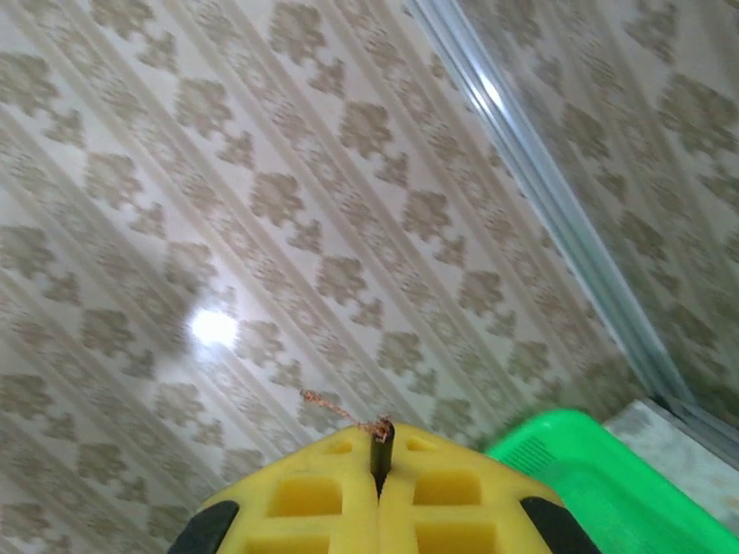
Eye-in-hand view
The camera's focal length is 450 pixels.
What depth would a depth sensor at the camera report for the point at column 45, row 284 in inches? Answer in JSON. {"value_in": 22.0}
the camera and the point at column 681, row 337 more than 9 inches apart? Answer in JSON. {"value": true}
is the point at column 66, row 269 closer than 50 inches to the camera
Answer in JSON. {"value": true}
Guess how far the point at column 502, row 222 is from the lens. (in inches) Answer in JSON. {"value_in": 24.1}
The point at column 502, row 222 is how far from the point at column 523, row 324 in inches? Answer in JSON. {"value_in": 6.1}
